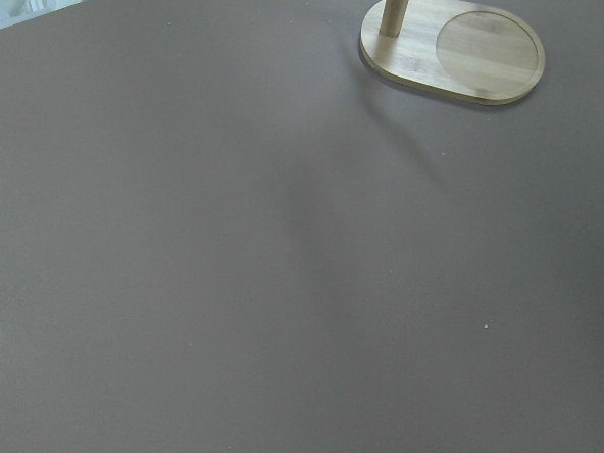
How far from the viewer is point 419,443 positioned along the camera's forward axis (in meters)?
0.418

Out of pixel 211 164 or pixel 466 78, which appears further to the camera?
pixel 466 78

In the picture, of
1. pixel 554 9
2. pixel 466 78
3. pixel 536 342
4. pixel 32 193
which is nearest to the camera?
pixel 536 342

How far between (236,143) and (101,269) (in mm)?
191

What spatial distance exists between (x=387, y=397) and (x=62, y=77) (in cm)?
49.6

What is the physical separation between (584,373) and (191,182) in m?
0.428

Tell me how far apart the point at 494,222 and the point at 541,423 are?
0.195 m

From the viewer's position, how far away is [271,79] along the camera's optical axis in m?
0.551

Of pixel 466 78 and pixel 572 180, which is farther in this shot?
pixel 466 78

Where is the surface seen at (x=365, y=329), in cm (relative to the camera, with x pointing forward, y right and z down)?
(45.2, 6.1, 9.8)

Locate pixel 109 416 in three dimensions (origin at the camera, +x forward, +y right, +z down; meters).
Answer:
(0.422, -0.172, 0.170)

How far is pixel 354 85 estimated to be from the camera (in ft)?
1.803

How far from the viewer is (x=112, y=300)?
458mm

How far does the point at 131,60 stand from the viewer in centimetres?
55.7

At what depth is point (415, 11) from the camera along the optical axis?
0.579m

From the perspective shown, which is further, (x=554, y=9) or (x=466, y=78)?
(x=554, y=9)

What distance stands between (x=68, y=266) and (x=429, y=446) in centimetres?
38.0

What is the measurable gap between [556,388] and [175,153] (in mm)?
444

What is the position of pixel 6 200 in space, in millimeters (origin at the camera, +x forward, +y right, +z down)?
(493, -307, -27)

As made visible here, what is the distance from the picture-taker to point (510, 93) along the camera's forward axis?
1.770 ft

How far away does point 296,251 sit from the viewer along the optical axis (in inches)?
18.84

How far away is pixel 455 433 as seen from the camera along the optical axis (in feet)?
1.382

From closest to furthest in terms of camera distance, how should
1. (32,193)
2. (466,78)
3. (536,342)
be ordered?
(536,342) → (32,193) → (466,78)
